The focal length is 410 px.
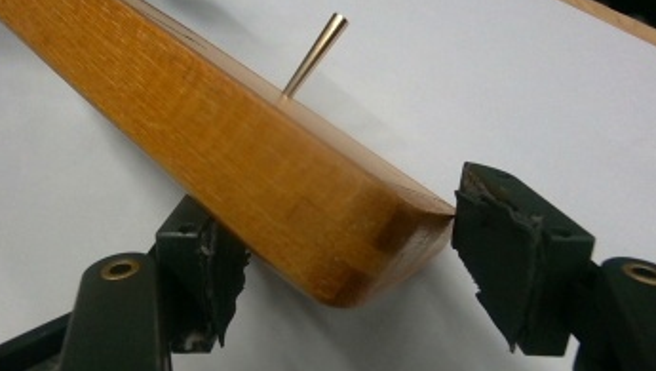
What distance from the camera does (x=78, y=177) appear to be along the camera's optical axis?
0.17 meters

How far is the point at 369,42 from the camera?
0.871 feet

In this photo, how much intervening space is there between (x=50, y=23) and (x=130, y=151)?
0.11 m

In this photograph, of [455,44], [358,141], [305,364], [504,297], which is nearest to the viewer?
[504,297]

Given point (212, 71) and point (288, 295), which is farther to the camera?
point (288, 295)

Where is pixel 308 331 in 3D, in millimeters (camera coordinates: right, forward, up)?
(-6, 140, -49)

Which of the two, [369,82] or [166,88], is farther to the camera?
[369,82]

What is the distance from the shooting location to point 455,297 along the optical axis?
0.16 meters

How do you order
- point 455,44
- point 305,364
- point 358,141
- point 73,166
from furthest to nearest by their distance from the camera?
point 455,44
point 358,141
point 73,166
point 305,364

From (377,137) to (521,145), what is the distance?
3.06 inches

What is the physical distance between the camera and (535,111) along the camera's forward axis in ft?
0.79

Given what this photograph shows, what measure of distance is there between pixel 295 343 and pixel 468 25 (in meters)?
0.26

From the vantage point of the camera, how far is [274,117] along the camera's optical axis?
61 mm

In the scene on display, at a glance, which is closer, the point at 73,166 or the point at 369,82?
the point at 73,166

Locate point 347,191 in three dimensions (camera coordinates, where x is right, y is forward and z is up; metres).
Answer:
(0.003, 0.058, -0.001)

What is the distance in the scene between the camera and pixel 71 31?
0.249ft

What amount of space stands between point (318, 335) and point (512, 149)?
0.14 meters

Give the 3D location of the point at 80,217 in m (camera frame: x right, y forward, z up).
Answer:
(-0.095, 0.154, -0.012)

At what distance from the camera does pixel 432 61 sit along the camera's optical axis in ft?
0.85

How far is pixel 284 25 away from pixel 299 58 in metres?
0.04

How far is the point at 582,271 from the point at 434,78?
0.641ft

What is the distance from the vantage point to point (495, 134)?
222 mm

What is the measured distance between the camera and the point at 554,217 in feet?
0.24
